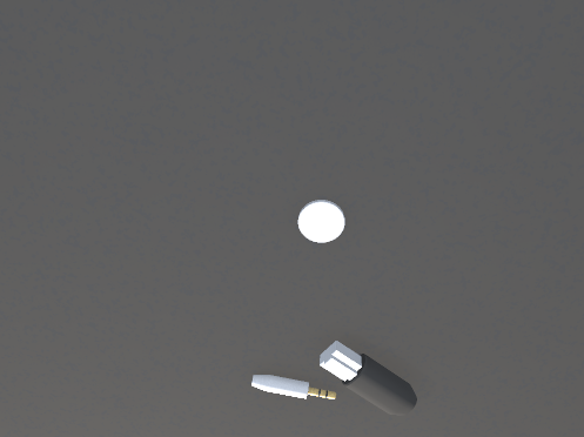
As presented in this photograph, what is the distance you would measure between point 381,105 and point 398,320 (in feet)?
0.320

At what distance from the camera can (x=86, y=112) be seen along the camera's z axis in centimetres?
20.7

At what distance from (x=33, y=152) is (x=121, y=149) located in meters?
0.034

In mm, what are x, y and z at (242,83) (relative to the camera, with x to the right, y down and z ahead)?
(-17, -47, 199)

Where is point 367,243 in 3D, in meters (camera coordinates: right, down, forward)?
(0.031, 0.010, 0.227)

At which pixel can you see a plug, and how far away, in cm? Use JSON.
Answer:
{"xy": [369, 380], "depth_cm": 24.5}

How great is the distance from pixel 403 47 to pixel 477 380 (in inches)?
6.22

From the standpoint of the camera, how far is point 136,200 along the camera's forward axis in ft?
0.733

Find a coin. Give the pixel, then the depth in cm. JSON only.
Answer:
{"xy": [321, 221], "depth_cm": 22.1}

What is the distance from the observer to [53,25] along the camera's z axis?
0.633 feet

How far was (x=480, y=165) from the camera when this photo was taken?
0.208m

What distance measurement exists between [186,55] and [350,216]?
0.281 ft

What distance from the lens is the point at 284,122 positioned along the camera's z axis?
8.06 inches

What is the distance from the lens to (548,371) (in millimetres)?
254

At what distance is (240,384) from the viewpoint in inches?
10.56

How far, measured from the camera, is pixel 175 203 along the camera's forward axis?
0.223 meters
